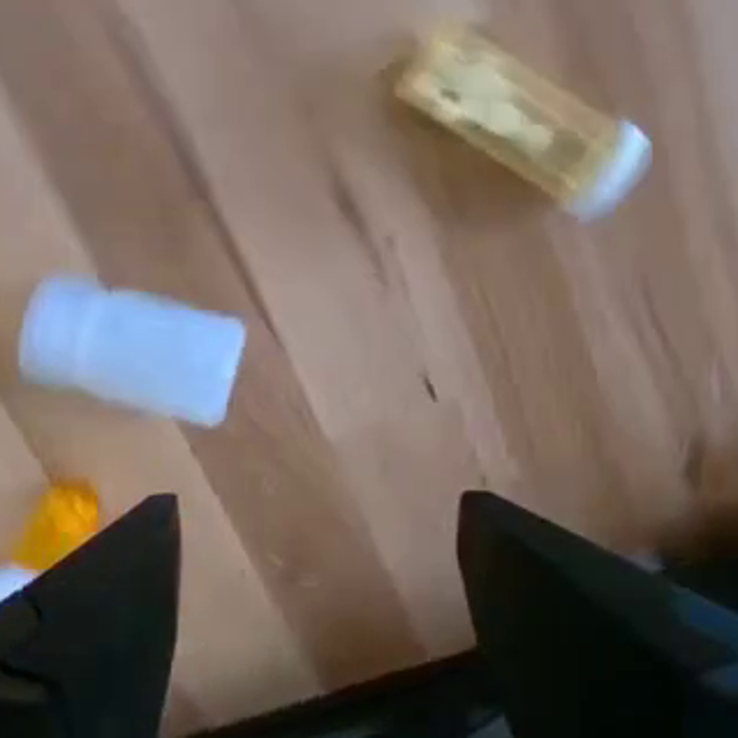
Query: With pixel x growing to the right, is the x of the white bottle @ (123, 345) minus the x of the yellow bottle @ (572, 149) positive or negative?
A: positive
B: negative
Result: B
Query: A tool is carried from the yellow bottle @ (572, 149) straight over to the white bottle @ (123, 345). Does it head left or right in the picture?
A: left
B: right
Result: A
